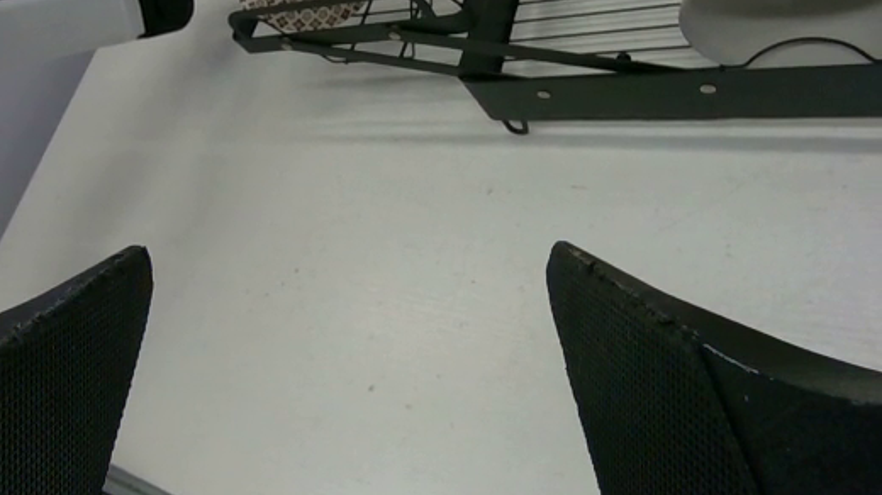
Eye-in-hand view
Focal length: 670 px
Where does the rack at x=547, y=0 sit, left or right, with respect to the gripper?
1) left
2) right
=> 2
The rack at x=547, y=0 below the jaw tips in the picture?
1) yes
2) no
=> 2
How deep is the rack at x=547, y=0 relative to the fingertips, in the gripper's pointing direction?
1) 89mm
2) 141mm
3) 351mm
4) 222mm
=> 3
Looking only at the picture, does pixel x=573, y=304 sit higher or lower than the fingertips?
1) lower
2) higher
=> 1
